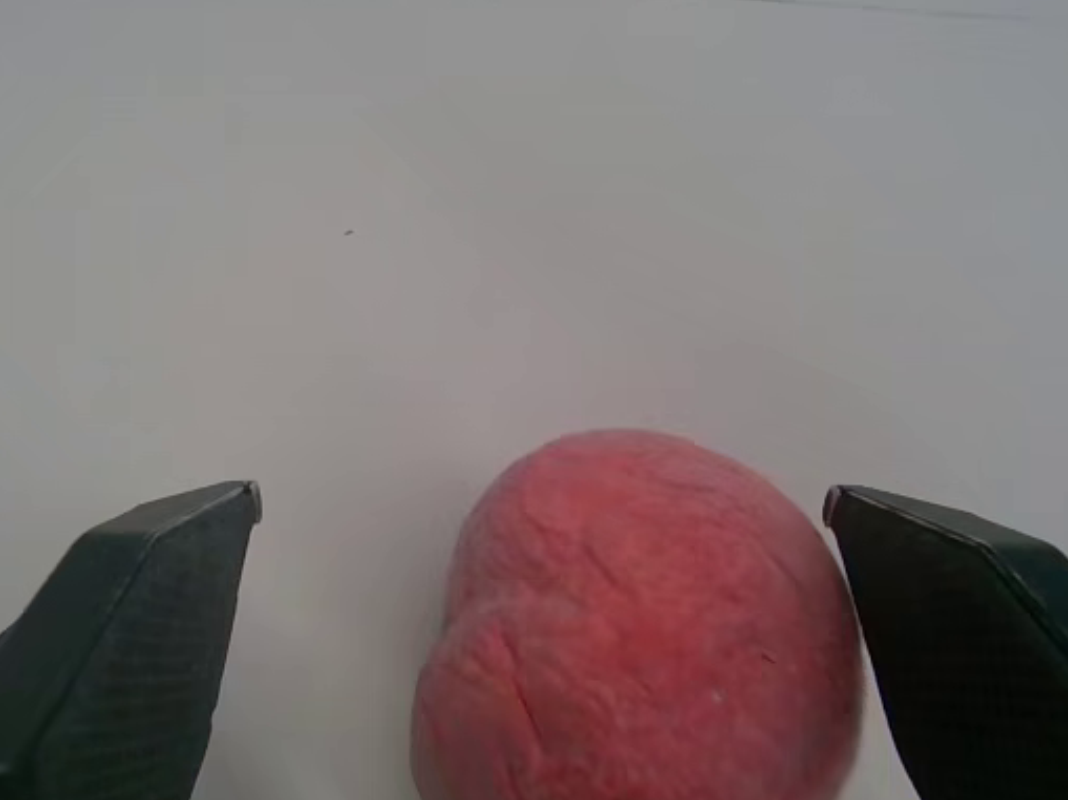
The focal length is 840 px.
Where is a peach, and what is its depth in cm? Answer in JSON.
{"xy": [641, 666], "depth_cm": 7.8}
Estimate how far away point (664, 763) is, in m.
0.075
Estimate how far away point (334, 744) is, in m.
0.103
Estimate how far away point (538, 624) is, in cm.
8.2
